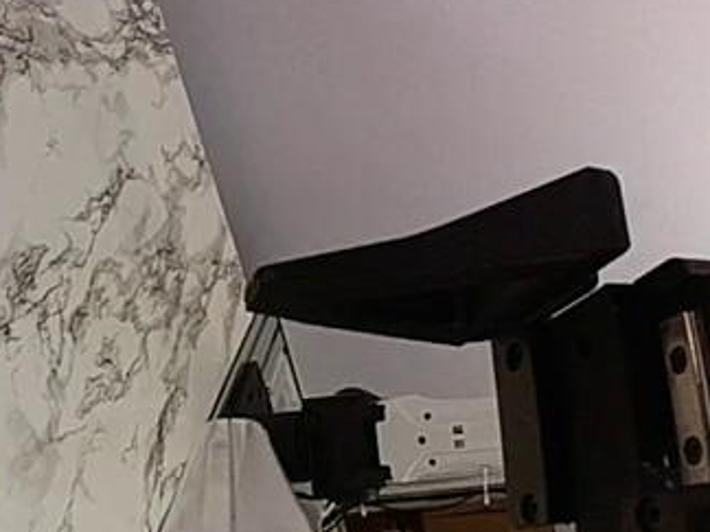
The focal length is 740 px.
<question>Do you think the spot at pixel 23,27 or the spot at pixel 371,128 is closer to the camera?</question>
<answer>When the spot at pixel 23,27 and the spot at pixel 371,128 are compared by distance to the camera, the closer is the spot at pixel 23,27.</answer>
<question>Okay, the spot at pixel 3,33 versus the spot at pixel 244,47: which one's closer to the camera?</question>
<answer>Between the spot at pixel 3,33 and the spot at pixel 244,47, the one more in the foreground is the spot at pixel 3,33.</answer>
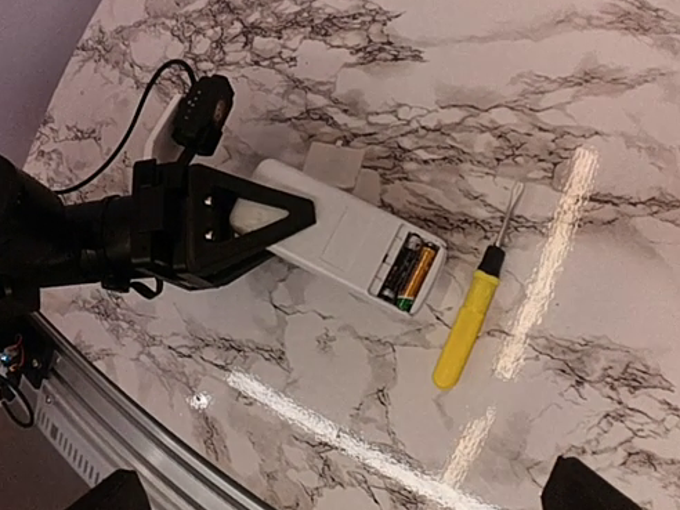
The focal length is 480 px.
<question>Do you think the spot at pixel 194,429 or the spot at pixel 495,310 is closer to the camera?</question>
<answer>When the spot at pixel 194,429 and the spot at pixel 495,310 are compared by distance to the camera, the closer is the spot at pixel 495,310.</answer>
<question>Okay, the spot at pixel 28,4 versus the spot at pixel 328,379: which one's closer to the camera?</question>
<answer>Between the spot at pixel 28,4 and the spot at pixel 328,379, the one more in the foreground is the spot at pixel 328,379.</answer>
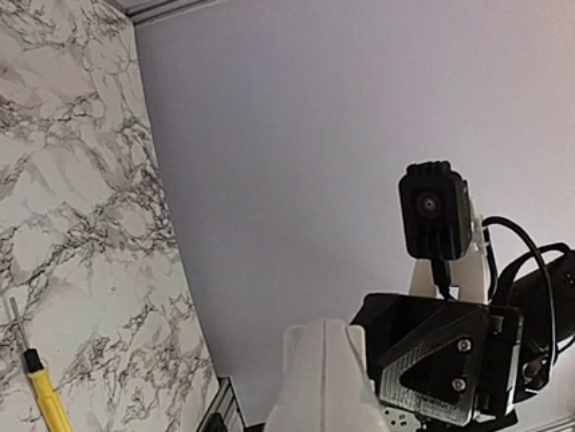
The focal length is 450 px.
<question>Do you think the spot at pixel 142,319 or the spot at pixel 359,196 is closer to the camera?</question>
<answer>When the spot at pixel 142,319 and the spot at pixel 359,196 are compared by distance to the camera, the closer is the spot at pixel 142,319.</answer>
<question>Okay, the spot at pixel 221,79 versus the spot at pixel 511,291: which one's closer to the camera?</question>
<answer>Between the spot at pixel 221,79 and the spot at pixel 511,291, the one more in the foreground is the spot at pixel 511,291.</answer>
